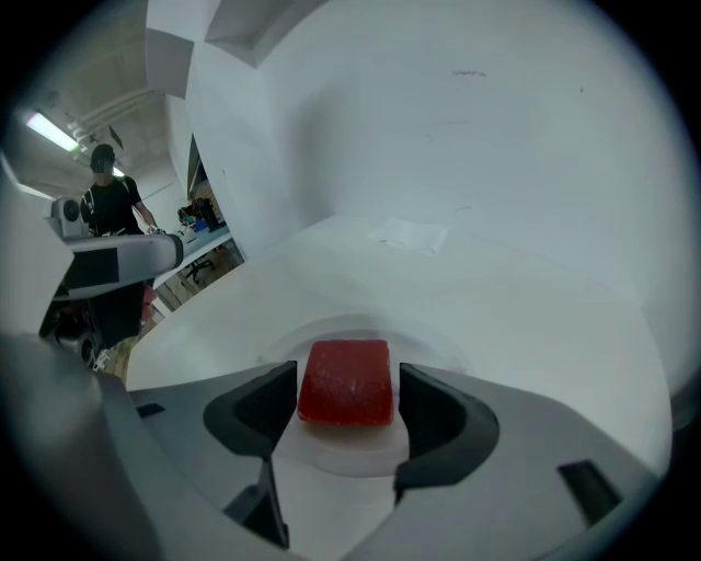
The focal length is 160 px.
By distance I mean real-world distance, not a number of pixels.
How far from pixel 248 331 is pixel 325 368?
150 millimetres

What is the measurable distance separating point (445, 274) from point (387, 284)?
78mm

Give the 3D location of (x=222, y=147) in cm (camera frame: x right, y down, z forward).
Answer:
(-36.2, -38.2, 32.2)

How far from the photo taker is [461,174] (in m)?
0.210

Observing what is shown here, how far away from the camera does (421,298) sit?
177 mm

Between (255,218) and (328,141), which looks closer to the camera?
(328,141)

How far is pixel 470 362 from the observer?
11.5 cm

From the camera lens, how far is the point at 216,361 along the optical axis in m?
0.158

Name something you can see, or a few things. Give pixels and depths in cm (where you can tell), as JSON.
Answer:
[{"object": "person", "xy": [110, 204]}, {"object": "meat", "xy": [346, 381], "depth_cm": 8.2}, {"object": "plate", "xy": [334, 450]}]

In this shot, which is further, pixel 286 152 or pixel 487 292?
pixel 286 152

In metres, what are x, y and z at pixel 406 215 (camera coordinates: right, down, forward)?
(0.117, -0.137, 0.318)

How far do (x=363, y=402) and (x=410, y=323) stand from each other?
0.327 ft

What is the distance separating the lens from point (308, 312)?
19.3 centimetres

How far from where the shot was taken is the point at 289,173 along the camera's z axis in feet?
1.519

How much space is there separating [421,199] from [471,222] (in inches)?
3.98

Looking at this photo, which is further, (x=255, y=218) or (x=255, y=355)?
(x=255, y=218)

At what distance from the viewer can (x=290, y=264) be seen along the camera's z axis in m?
0.282

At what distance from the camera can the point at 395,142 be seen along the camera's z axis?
0.800 feet
